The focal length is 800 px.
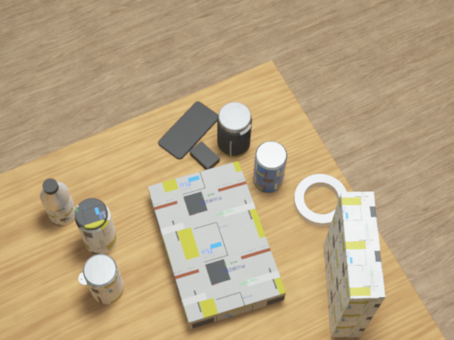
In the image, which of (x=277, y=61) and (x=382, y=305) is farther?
(x=277, y=61)

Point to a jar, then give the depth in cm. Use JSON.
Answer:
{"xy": [234, 129], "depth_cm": 164.5}

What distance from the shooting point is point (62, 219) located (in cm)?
165.2

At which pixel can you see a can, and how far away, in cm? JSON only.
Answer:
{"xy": [103, 278], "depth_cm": 151.0}

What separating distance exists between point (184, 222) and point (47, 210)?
0.905 ft

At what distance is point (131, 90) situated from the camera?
2.69 m

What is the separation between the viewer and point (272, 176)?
1.65 meters

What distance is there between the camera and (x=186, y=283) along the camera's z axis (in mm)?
1578

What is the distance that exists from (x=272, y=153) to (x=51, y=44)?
1.39 meters

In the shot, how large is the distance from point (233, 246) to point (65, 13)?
1512 millimetres

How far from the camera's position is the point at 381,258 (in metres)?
1.66

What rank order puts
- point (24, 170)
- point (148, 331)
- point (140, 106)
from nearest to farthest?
point (148, 331), point (24, 170), point (140, 106)

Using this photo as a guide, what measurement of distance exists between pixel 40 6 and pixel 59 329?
1.56m

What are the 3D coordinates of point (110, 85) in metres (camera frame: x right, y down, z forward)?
(-0.392, -0.285, 2.693)

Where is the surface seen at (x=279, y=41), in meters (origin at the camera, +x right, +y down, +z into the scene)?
(0.180, -0.446, 2.776)

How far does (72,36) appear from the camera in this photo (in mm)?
2778

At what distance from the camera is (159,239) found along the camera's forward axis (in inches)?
65.92

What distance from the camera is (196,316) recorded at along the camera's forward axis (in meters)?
1.55
